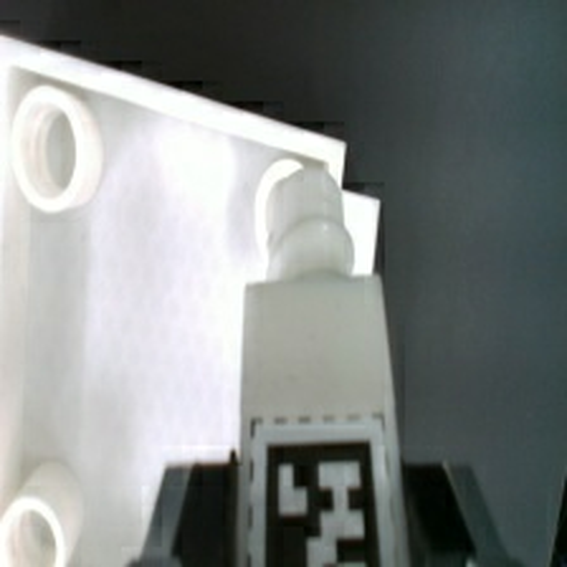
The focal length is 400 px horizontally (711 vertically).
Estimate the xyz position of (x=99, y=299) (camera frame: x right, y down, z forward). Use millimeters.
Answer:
(-105, 7, 225)

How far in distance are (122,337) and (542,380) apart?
0.837 ft

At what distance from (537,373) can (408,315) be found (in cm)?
8.6

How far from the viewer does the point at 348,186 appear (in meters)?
0.235

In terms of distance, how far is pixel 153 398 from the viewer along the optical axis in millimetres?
230

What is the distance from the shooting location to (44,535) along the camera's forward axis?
0.740 ft

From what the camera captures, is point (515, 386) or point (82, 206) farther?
point (515, 386)

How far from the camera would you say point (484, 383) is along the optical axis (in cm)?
24.9

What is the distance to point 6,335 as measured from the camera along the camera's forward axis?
21.2cm

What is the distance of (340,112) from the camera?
0.233m

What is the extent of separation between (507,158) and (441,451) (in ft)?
0.356

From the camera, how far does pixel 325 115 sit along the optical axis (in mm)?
232

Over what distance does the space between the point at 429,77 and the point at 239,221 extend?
0.122 m

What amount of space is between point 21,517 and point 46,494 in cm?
2.0

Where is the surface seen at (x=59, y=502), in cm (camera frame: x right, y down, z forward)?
(-12.3, 6.8, 21.6)

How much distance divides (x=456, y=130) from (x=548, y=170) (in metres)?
0.060

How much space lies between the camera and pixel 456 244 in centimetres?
24.3

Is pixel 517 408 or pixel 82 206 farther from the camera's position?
pixel 517 408

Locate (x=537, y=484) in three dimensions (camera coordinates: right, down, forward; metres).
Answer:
(0.159, 0.074, 0.255)

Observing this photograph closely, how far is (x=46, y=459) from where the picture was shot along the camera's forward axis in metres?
0.226

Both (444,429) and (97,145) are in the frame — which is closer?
(97,145)
